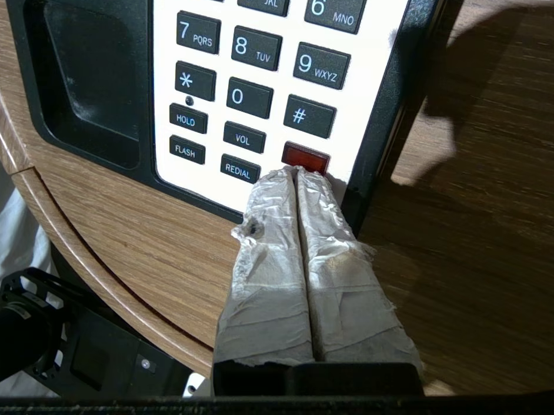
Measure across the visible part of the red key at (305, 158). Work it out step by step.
Actual size ≈ 1.5 cm
Endpoints: (283, 151), (327, 165)
Size in pixels = sqrt((327 - 283)^2 + (165 - 151)^2) = 46 px
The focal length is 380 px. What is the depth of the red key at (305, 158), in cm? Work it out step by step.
Depth = focal length * actual size / size in pixels = 380 * 1.5 / 46 = 12.4 cm
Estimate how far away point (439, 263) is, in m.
0.149
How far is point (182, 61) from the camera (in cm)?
12.3
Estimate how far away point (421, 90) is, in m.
0.130
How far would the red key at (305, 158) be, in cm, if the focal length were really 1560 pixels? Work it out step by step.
Depth = focal length * actual size / size in pixels = 1560 * 1.5 / 46 = 50.9 cm
